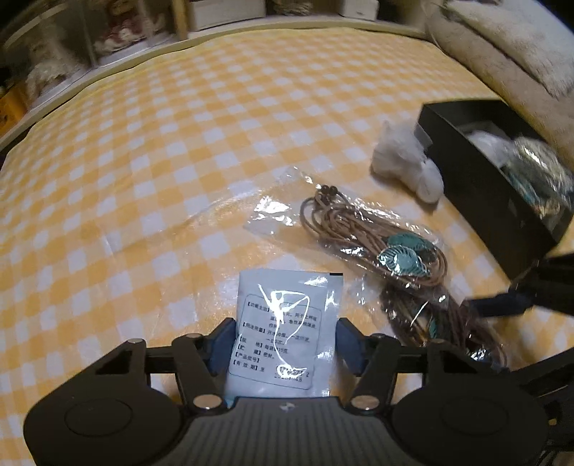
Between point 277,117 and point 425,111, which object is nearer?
point 425,111

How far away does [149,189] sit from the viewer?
0.208 meters

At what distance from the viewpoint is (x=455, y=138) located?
0.604 feet

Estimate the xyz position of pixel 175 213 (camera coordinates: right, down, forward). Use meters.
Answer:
(-0.089, -0.039, 0.200)

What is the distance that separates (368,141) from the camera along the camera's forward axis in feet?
0.837

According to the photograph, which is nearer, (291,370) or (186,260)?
(291,370)

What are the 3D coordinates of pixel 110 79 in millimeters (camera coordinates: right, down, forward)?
(-322, -333, 324)

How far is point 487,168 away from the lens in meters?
0.167

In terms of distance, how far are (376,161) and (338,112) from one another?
0.334 feet

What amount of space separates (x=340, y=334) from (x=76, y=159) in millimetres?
333

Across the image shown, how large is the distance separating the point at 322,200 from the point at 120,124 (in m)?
0.267

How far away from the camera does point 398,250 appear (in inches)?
6.99

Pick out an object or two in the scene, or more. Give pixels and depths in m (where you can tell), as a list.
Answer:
- white sachet (284, 329): 0.139 m
- beige cushion (503, 46)
- yellow-and-white checked cloth (178, 161): 0.225 m

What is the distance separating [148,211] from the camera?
19.8 cm

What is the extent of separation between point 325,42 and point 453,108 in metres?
0.321

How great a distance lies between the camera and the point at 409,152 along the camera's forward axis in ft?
0.662

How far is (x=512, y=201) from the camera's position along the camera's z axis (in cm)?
15.7

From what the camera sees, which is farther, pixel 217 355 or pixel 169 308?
pixel 169 308
